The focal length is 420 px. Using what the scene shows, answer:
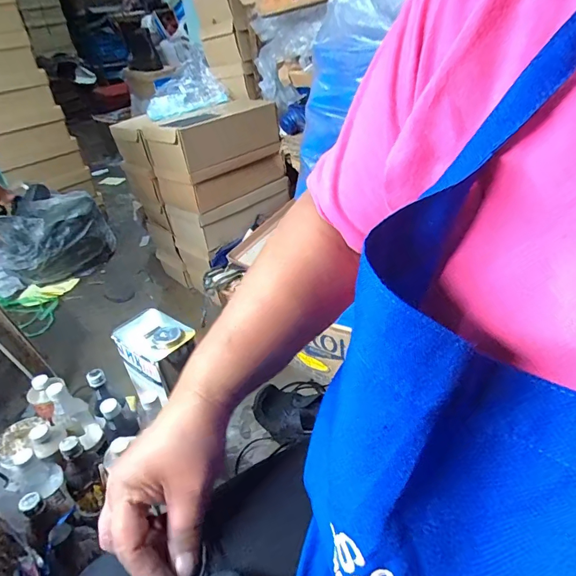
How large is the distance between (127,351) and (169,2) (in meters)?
2.21

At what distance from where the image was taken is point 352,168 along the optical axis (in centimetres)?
28.4

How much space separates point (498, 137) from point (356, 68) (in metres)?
0.64

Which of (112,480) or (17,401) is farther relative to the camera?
(17,401)

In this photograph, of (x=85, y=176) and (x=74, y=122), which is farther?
(x=74, y=122)

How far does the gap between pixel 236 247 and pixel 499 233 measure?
3.300 feet

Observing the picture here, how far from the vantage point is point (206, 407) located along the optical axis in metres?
0.28

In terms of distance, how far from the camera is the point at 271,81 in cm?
114.9

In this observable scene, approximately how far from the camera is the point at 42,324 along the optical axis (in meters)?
1.25

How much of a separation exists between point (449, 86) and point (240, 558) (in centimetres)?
29.5

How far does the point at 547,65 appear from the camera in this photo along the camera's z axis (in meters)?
0.15

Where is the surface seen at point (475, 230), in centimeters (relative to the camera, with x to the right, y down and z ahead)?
(7.6, -2.3, 17.2)

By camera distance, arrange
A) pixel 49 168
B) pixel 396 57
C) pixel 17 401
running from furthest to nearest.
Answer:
1. pixel 49 168
2. pixel 17 401
3. pixel 396 57

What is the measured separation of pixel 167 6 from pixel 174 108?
1491mm

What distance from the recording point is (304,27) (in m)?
0.93

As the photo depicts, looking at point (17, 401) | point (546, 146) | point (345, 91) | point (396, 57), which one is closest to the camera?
point (546, 146)

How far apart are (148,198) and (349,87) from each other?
0.68 meters

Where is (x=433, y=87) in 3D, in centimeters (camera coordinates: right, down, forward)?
(6.3, -8.7, 18.8)

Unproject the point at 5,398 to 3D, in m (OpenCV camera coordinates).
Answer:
(-0.727, 0.285, 1.040)

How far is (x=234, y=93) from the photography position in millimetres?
1243

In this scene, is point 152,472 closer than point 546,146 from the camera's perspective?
No

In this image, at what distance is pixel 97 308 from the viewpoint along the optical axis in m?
1.33

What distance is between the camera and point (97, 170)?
2392 mm
